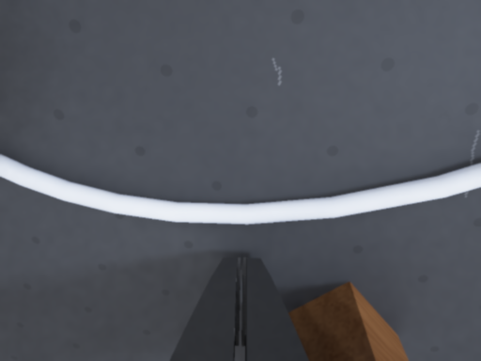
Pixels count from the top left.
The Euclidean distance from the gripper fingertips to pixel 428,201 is six centimetres.
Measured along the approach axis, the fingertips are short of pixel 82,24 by two centimetres.
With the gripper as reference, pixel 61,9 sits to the left.
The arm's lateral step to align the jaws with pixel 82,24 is four centimetres to the left.
